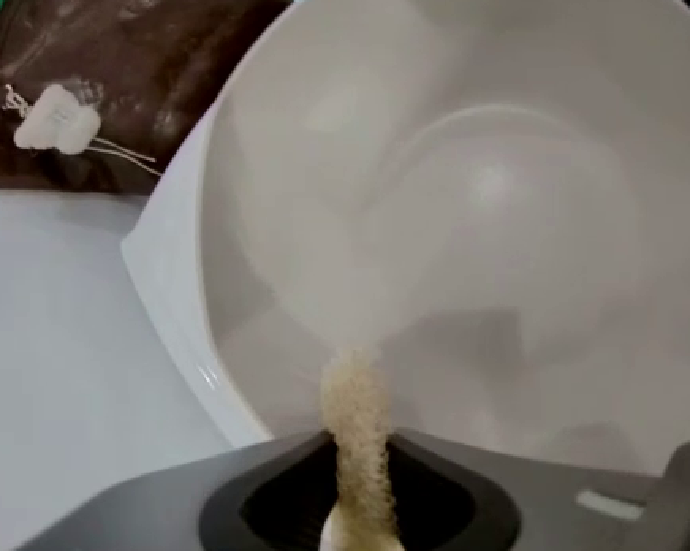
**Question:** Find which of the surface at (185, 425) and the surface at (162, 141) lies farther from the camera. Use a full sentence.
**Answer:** Of the surface at (185, 425) and the surface at (162, 141), the more remote from the camera is the surface at (162, 141).

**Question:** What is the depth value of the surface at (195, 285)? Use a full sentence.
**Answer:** The surface at (195, 285) lies at roughly 160 millimeters from the camera.

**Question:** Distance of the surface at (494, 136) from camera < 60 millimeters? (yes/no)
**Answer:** no

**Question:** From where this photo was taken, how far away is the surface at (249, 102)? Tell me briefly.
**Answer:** The surface at (249, 102) sits 150 millimeters from the camera.

